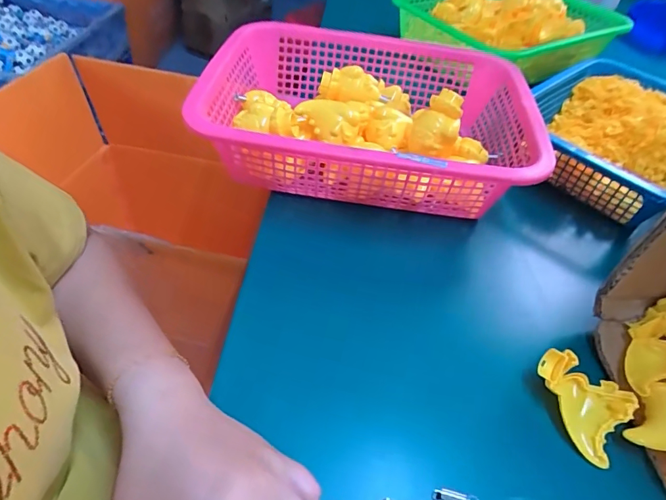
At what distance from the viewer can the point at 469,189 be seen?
40.8cm

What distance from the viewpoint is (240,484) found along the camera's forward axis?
0.223 metres

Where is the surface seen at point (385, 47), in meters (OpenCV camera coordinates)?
(0.069, -0.265, 0.551)

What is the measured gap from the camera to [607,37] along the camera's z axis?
693 mm

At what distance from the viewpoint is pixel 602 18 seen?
781 millimetres

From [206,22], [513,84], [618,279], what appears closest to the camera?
[618,279]

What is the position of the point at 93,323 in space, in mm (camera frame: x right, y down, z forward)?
(-172, 53, 302)

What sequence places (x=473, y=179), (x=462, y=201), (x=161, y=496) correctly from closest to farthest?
(x=161, y=496) < (x=473, y=179) < (x=462, y=201)

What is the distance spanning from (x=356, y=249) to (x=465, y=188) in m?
0.146

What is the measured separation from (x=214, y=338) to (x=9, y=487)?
0.335 m

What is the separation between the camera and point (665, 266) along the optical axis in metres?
0.340

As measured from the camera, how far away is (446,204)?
1.431 ft

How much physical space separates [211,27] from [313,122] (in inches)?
76.43

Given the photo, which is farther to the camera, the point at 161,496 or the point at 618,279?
the point at 618,279

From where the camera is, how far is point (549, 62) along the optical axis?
0.665 metres

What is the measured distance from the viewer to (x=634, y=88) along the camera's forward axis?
0.595 m

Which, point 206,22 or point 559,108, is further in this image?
point 206,22

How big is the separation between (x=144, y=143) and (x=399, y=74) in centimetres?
55.7

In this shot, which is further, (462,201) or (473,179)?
(462,201)

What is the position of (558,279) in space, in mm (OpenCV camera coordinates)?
(274, 36, 512)

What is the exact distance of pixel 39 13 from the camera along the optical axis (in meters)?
1.535

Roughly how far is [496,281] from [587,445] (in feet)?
0.744

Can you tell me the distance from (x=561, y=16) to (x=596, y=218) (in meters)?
0.399
